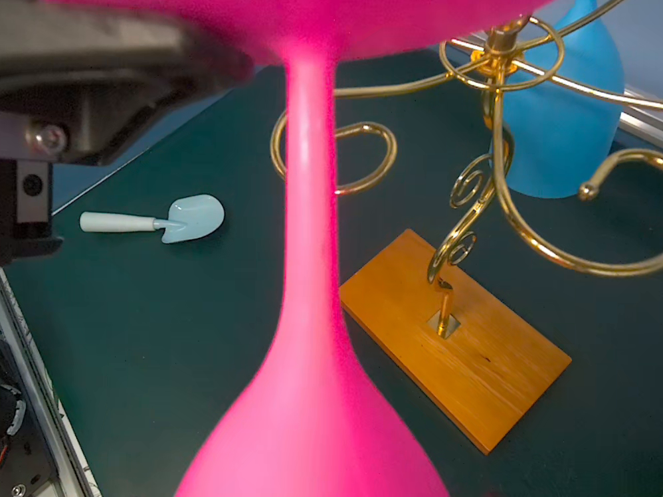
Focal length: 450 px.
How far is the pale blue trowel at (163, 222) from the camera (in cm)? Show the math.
Real size ~ 18.4 cm
Opposite edges: (97, 232), (224, 213)
Size in the image = sqrt((224 - 97)**2 + (232 - 213)**2) = 128 px
Depth = focal length * real size / size in the image = 450 * 18.4 / 128 = 64.7 cm
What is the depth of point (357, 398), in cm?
7.3
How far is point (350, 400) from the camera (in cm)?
7.3
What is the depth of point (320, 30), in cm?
7.6
